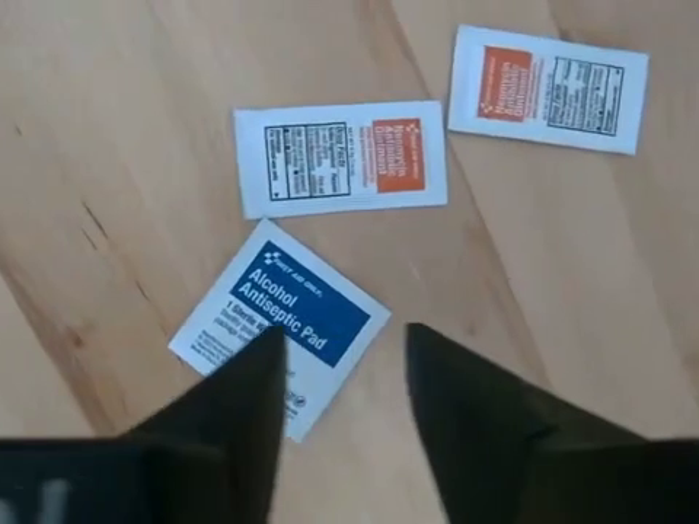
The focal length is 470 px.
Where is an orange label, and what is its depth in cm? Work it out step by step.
Position in the image: (398, 165)
Endpoints: (395, 119), (400, 192)
Apparent size = √((400 − 395)² + (192 − 119)²) = 73 px
True size ≈ 2.2 cm
Distance = focal length × true size / apparent size = 470 × 2.2 / 73 = 14.2 cm
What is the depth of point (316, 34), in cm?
13.9
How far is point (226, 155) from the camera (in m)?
0.14
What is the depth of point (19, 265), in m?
0.14
